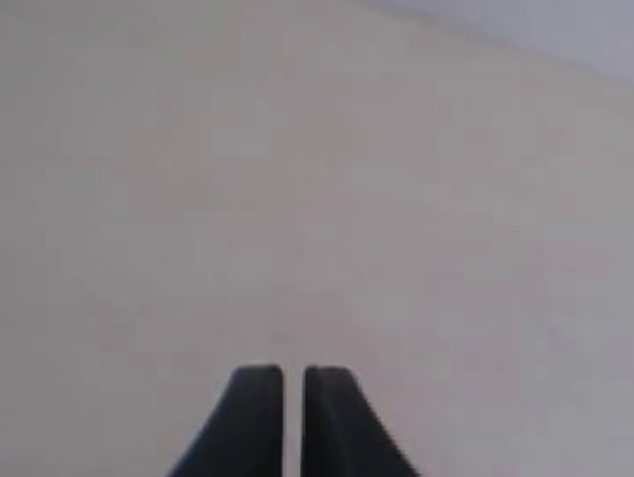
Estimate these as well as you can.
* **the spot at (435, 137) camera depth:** 62.1 cm
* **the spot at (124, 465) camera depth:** 37.4 cm
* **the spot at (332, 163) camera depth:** 55.1 cm
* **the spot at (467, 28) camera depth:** 65.4 cm
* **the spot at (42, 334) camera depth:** 39.0 cm
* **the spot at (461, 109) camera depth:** 65.7 cm
